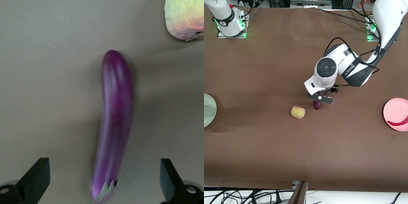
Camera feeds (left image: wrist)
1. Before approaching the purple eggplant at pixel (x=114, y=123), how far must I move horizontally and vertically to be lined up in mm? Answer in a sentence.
Depth aside, aligning with the purple eggplant at pixel (x=114, y=123) needs a move of 7 mm to the right and 15 mm up.
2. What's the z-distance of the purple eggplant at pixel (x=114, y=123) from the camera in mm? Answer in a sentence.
From where the picture was taken, the purple eggplant at pixel (x=114, y=123) is about 238 mm away.
